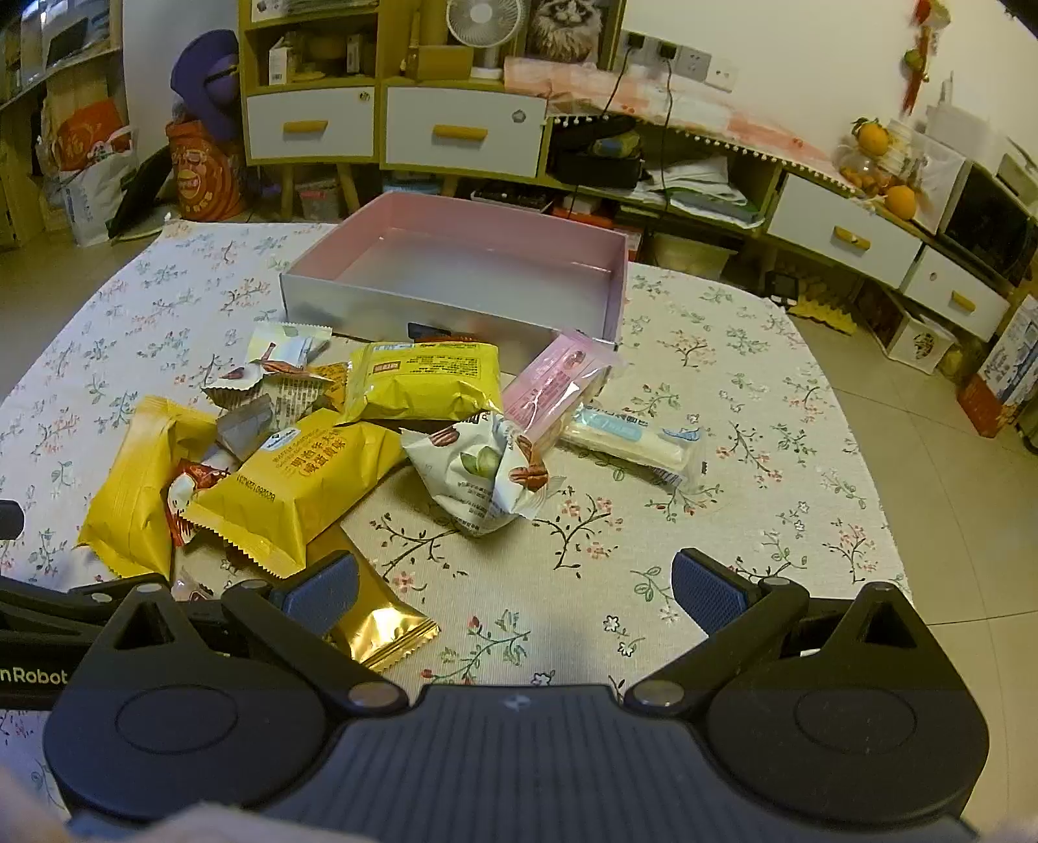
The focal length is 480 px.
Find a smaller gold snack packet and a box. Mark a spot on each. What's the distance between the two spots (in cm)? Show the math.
Smaller gold snack packet: at (445, 382), depth ~ 23.7 cm
Box: at (506, 276), depth ~ 42.9 cm
Difference across the image ~ 12.6 cm
Depth difference = 42.9 - 23.7 = 19.2 cm
Total distance = sqrt(difference across the image**2 + depth difference**2) = sqrt(12.6**2 + 19.2**2) = 23.0 cm
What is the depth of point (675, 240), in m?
1.070
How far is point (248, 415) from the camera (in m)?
0.222
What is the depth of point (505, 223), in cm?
44.2
